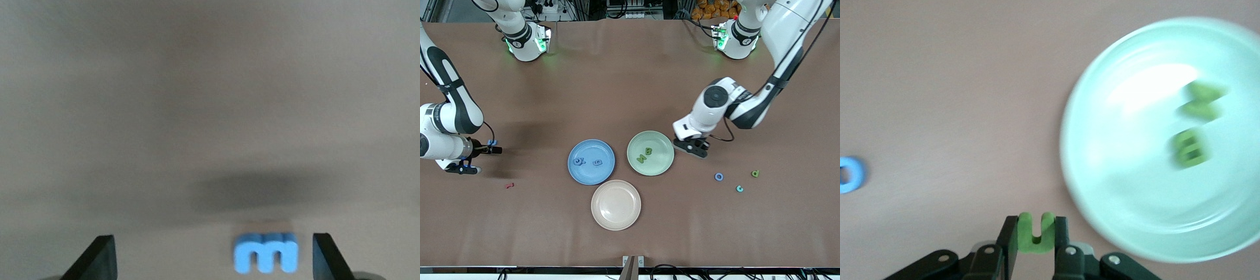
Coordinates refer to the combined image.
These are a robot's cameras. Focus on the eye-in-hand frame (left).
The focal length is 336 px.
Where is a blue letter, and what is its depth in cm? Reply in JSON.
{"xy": [265, 253], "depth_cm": 19.1}
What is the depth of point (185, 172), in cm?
17.7
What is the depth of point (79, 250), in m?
0.197
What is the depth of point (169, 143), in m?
0.171
